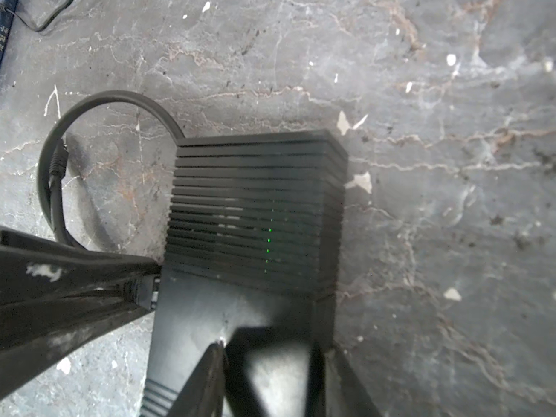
Looking at this photo, is the spot at pixel (x=291, y=16) or the spot at pixel (x=501, y=82) farther from where the picture was taken? Reply in plain English. The spot at pixel (x=291, y=16) lies farther out.
